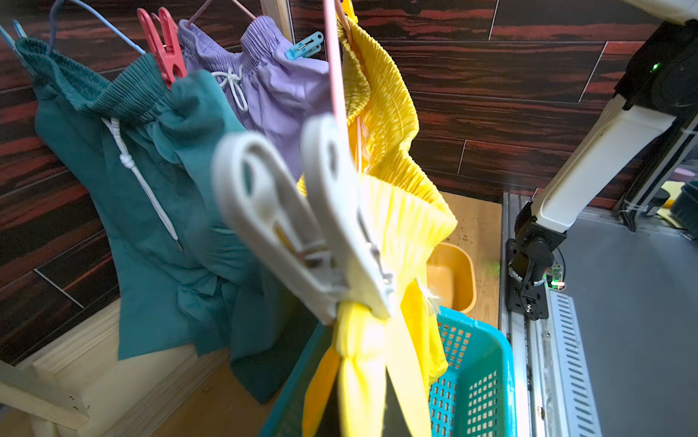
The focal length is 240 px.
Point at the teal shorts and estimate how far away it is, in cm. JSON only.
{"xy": [151, 188], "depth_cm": 31.6}
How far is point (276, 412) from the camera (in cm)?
27.0
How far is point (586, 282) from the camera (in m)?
0.519
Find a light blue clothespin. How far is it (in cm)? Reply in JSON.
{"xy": [305, 46], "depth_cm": 32.4}
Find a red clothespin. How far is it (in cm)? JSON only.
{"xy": [165, 49], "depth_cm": 21.2}
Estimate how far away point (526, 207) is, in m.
0.465
